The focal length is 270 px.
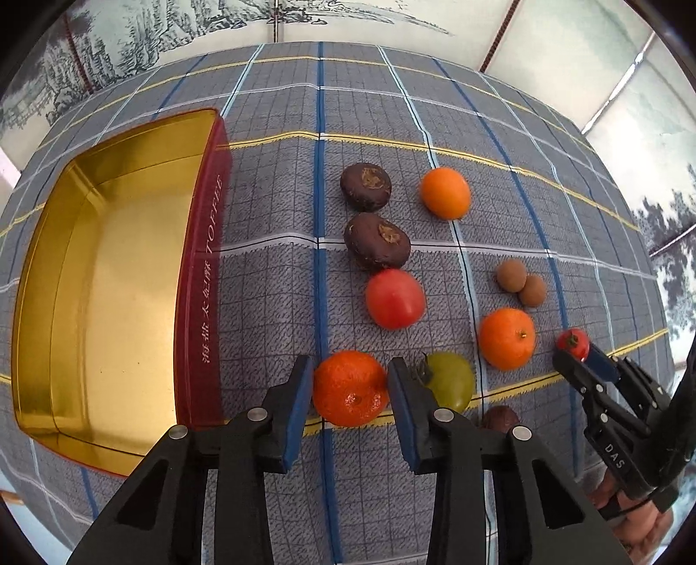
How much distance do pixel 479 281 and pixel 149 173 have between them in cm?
29.3

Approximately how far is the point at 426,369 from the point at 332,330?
2.30 inches

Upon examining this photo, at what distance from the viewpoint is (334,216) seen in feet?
0.591

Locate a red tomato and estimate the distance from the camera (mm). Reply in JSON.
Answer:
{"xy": [395, 298], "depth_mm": 133}

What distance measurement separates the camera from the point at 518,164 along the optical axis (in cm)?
24.2

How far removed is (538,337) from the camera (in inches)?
6.76

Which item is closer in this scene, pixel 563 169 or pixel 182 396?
pixel 182 396

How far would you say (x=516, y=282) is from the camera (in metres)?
0.165

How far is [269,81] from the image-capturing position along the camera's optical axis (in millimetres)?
238

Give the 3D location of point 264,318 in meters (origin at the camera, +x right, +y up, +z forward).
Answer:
(-0.047, -0.013, 0.143)

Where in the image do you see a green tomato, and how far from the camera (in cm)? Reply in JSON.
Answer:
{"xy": [453, 380], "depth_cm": 12.1}

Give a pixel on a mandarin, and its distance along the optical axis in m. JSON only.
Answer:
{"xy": [349, 388], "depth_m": 0.116}

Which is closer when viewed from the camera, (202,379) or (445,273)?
(202,379)

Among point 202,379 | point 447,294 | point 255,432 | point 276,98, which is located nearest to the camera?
point 255,432

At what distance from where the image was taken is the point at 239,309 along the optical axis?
0.488ft

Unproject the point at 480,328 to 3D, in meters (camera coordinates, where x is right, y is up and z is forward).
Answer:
(0.084, -0.022, 0.155)

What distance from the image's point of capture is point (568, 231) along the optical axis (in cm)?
22.2

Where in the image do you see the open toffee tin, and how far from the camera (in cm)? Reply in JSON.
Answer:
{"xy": [205, 278], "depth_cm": 12.9}

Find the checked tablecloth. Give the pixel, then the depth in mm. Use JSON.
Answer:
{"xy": [270, 278], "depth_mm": 151}

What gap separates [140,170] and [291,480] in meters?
0.275

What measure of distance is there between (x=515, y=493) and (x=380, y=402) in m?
0.082

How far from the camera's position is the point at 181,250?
157 millimetres
